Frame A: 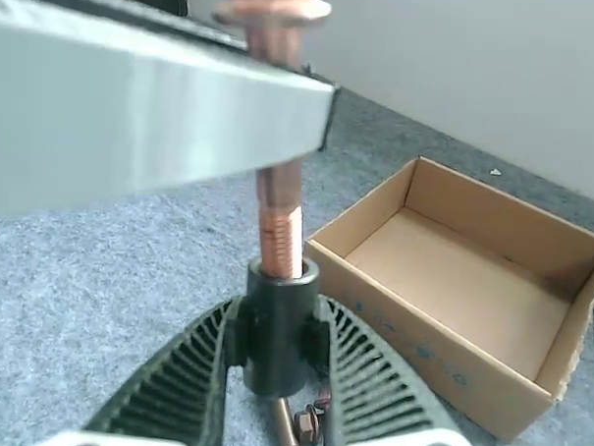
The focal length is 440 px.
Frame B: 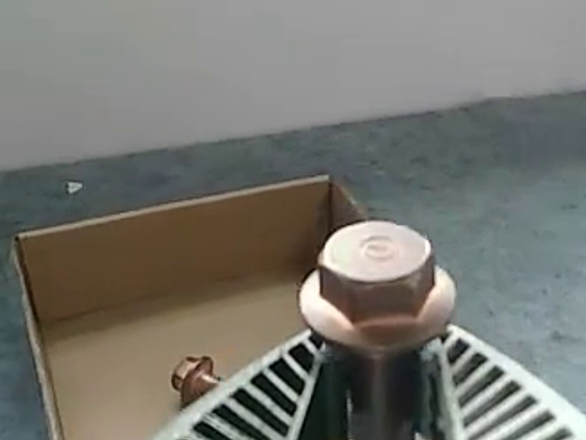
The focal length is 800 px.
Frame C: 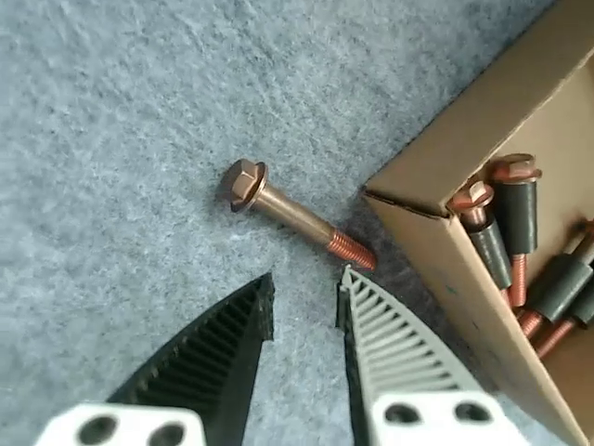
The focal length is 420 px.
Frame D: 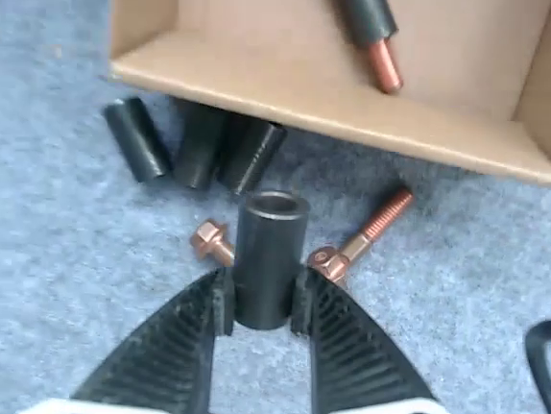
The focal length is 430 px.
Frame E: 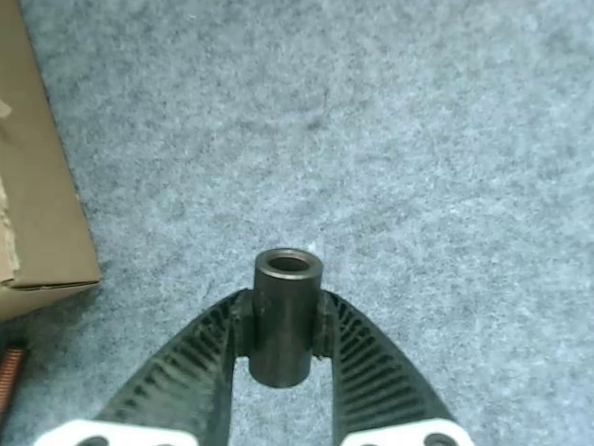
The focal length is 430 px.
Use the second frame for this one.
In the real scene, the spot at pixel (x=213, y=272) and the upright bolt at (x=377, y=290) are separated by 31 cm, point to point.
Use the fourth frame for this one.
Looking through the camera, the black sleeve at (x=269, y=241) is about 11 cm away.
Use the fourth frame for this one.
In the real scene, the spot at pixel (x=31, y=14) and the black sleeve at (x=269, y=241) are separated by 16 cm, point to point.
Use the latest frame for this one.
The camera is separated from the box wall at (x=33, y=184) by 16 cm.
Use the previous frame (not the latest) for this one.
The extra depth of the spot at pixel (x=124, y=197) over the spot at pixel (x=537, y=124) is 5 cm.
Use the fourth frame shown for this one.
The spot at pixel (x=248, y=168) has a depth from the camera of 18 cm.
